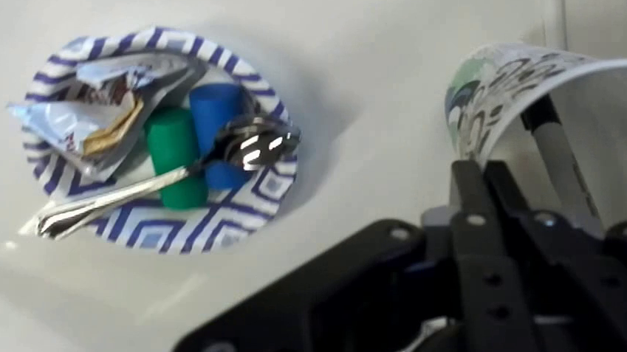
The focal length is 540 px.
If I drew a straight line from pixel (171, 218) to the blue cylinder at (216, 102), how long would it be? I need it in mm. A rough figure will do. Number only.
94
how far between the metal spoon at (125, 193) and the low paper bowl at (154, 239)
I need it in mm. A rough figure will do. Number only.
41
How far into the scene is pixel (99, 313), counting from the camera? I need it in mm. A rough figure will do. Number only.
439
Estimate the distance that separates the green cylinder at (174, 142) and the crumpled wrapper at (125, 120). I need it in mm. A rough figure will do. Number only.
31
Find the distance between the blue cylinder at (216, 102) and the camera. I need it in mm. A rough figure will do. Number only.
314
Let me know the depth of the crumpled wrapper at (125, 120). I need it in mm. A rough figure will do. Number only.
307
